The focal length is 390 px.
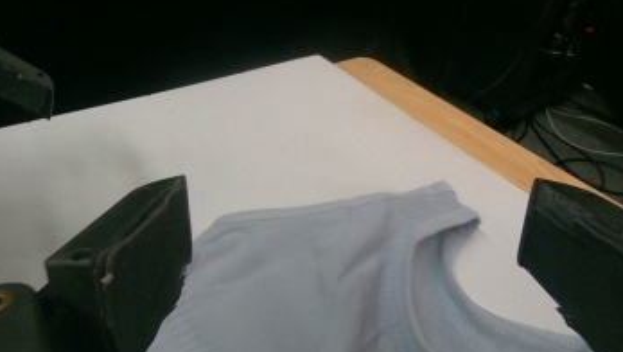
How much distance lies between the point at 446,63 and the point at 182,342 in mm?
1512

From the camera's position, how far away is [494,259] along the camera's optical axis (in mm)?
310

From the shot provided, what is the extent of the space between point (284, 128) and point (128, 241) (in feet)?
1.223

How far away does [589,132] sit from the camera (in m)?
1.659

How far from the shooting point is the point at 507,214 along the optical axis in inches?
13.74

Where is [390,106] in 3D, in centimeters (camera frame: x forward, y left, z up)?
(48.2, -9.8, 8.5)

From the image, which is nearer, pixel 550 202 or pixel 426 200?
pixel 550 202

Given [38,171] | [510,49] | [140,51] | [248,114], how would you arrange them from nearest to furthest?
[38,171]
[248,114]
[140,51]
[510,49]

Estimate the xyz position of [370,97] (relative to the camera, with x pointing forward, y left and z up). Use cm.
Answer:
(49.4, -7.5, 9.9)

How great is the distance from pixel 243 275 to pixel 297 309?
43 millimetres

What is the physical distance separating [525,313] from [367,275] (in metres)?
0.124

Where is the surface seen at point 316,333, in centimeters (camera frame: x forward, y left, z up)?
(21.9, -0.3, -8.8)

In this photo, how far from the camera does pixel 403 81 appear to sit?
575 millimetres

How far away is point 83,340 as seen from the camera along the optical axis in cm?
6.3

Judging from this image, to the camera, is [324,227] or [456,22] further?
[456,22]

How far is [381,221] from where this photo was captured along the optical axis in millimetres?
281

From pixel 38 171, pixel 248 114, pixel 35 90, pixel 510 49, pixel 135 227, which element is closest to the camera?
pixel 135 227

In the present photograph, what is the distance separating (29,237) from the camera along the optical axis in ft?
0.989

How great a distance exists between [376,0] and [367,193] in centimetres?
109.2

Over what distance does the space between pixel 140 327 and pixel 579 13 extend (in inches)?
84.19

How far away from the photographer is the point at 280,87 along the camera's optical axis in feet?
1.650

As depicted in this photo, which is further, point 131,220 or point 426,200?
point 426,200

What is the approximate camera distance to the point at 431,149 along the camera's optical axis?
0.417 m
